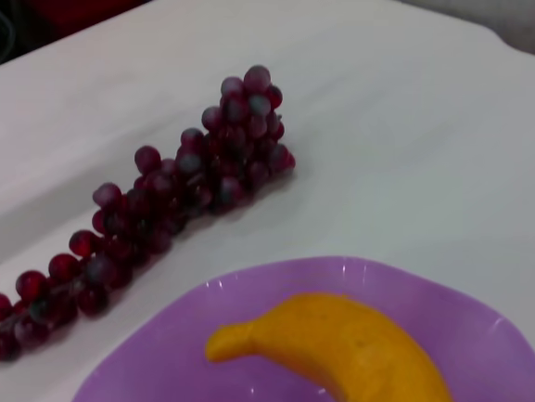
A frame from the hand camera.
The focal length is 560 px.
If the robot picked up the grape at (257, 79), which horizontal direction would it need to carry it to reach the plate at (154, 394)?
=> left
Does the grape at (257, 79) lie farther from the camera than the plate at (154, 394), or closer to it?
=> farther
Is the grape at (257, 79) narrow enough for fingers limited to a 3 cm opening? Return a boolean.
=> true
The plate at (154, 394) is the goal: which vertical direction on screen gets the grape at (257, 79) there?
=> down
